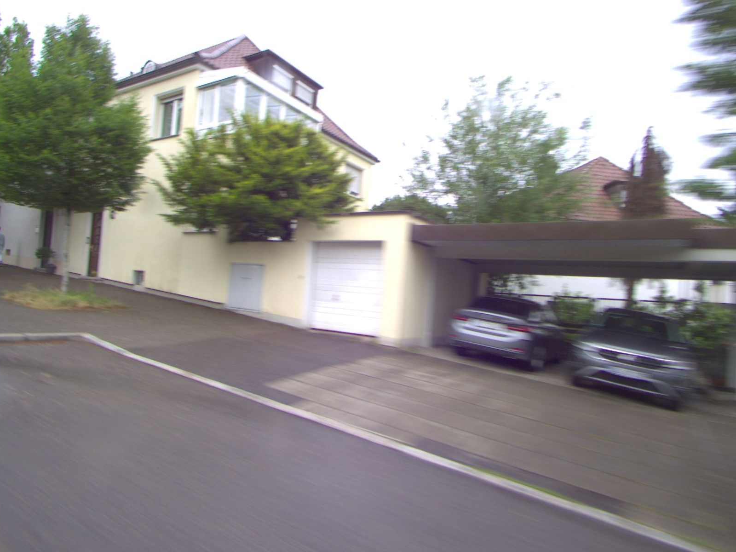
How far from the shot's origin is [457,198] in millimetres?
16121

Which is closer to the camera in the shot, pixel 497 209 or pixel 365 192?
pixel 497 209

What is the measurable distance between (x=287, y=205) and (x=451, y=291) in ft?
15.8

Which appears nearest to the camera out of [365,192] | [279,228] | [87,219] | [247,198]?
[247,198]

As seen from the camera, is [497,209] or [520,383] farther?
[497,209]

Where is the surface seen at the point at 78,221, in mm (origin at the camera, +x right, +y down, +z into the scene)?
(-11044, -1985, 17476)

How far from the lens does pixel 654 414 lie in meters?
6.72

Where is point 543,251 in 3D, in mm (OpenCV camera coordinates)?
(3625, -485, 9327)

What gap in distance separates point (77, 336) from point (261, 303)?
4.70 m

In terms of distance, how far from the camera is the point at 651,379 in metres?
6.97

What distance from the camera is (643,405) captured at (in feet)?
24.4

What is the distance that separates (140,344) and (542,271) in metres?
9.89

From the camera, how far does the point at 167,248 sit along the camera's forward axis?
14320mm

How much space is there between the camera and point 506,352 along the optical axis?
340 inches

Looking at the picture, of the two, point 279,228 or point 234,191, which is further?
point 279,228

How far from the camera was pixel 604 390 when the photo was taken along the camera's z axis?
814cm

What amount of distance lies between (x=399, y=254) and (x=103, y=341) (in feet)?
19.1

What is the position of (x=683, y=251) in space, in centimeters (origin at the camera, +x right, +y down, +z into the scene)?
(561, -41, 804)

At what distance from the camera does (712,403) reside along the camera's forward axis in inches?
341

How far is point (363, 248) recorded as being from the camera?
35.4 ft

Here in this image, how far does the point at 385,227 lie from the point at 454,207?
24.7 ft

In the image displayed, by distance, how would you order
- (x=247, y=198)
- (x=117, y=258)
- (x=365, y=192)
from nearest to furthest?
(x=247, y=198), (x=117, y=258), (x=365, y=192)

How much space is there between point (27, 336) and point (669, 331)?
472 inches
